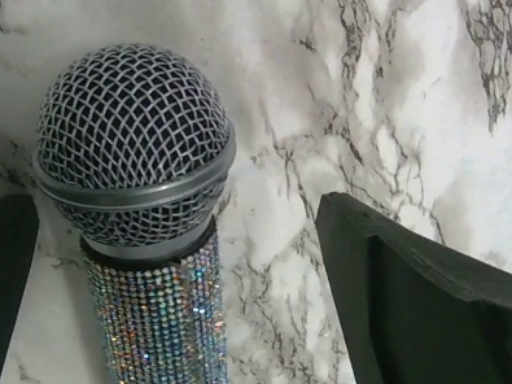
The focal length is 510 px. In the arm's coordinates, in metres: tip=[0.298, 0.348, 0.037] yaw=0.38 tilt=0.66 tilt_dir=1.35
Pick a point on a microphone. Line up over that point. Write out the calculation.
Microphone: pixel (136, 151)
Going straight down, the gripper lands at: (175, 205)
Offset right in the picture ≈ -0.019 m
Offset up in the picture ≈ 0.029 m
Picture right, in the arm's axes = (cos(yaw), sin(yaw)) = (cos(0.38), sin(0.38)) = (0.929, 0.371)
Picture up, in the arm's axes = (-sin(yaw), cos(yaw)) = (-0.371, 0.929)
Move = offset right × picture right + offset up × picture up = -0.019 × (0.929, 0.371) + 0.029 × (-0.371, 0.929) = (-0.028, 0.020) m
Goal = tip + move = (0.298, 0.348) + (-0.028, 0.020) = (0.270, 0.368) m
Distance to move = √((-0.028)² + 0.020²) = 0.034 m
Lined up before the move (within 0.02 m)? 0.034 ≥ 0.02, so no
